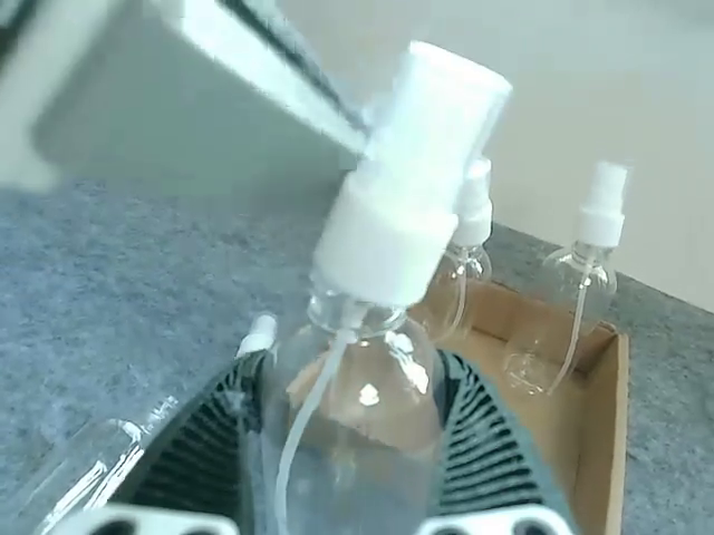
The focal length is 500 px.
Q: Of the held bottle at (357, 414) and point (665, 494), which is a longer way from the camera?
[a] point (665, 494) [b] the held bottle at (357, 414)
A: [a]
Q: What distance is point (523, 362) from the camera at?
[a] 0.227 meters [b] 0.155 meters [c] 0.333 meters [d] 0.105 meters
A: [c]
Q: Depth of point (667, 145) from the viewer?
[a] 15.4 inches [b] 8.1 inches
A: [a]
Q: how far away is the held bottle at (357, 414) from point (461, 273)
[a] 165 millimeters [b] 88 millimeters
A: [a]
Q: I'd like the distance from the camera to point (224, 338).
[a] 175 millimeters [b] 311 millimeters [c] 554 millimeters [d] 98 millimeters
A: [b]
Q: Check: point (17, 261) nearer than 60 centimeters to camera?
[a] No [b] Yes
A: [b]
